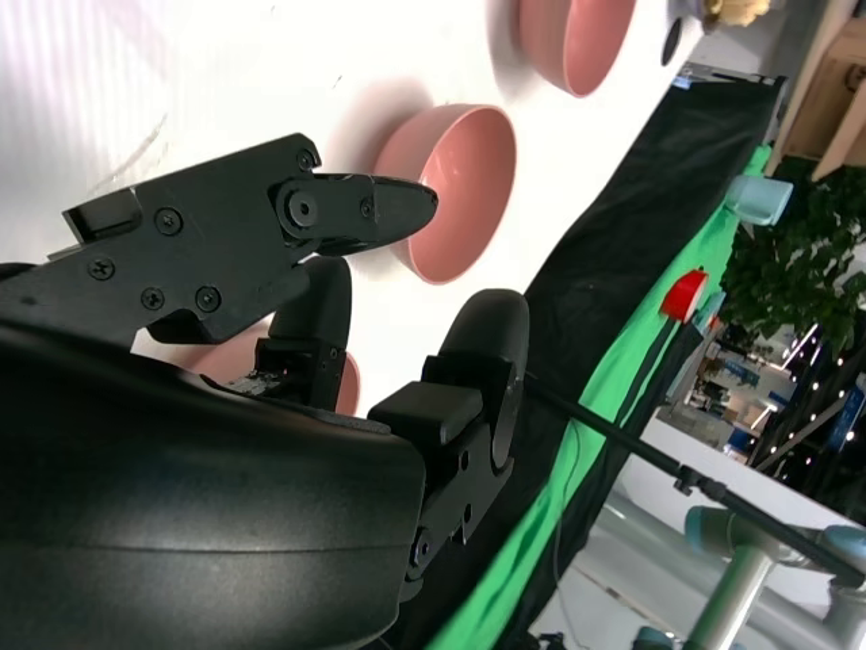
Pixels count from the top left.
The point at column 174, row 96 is 0 mm above the table.
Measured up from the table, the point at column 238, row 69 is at 0 mm.
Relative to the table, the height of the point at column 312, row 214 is 168 mm.
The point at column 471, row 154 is 30 mm above the table.
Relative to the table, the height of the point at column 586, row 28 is 33 mm.
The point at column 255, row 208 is 166 mm above the table.
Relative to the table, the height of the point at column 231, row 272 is 170 mm.
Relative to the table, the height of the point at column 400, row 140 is 25 mm.
